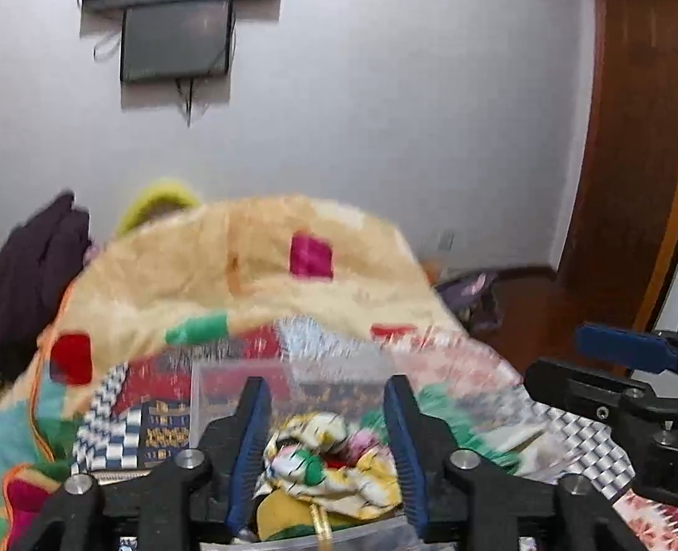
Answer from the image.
Distance of the surface at x=325, y=350 relative to the surface at x=447, y=161? I need it in meters. Number only.
=> 1.45
Is the surface at x=447, y=161 nearer the camera than the surface at x=261, y=52, or is it the reverse?
=> surface at x=261, y=52
Along the optical axis, what's the offset from the surface at x=118, y=168 to the surface at x=459, y=87? I need it in meters. Number only.
=> 0.28
distance from the surface at x=240, y=56 to the surface at x=459, y=87? I need it in meters. Number only.
=> 0.96
Out of the surface at x=240, y=56 and the surface at x=325, y=350, which is closer in?
=> surface at x=325, y=350
Camera distance of the surface at x=146, y=134? I need it in meters. Number only.
=> 1.24
Estimate, in the real 3D scene, the distance from the surface at x=261, y=52 to the surface at x=118, y=168. I need it in meters. Number only.
=> 0.70
